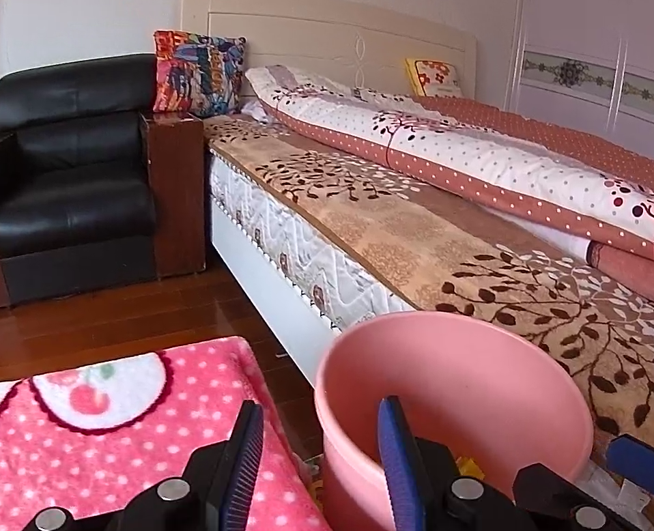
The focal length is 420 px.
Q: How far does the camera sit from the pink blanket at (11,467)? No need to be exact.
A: 21 cm
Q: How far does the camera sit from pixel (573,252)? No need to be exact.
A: 59 cm
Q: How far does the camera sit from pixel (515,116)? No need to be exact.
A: 178 cm
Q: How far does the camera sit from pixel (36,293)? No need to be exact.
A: 115 cm
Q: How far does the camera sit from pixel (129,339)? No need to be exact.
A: 111 cm
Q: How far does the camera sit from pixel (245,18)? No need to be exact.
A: 165 cm
